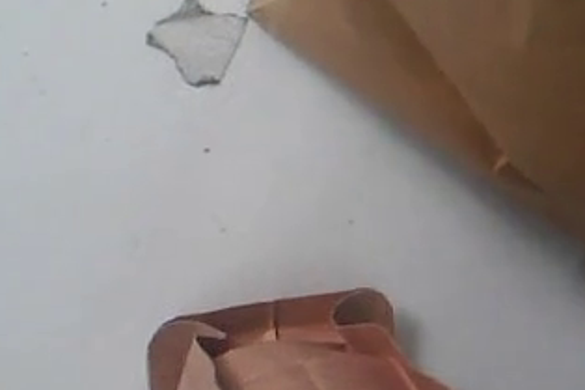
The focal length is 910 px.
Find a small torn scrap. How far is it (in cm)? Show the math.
Pixel: (202, 38)
Edge pixels: (158, 21), (232, 57)
Size in pixels = √((232 − 158)² + (57 − 21)²) = 82 px
Physical size ≈ 2.0 cm
Depth = focal length × physical size ÷ size in pixels = 910 × 2.0 ÷ 82 = 22.2 cm
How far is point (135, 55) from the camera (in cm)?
22.5
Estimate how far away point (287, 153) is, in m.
0.24
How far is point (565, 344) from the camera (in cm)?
27.1
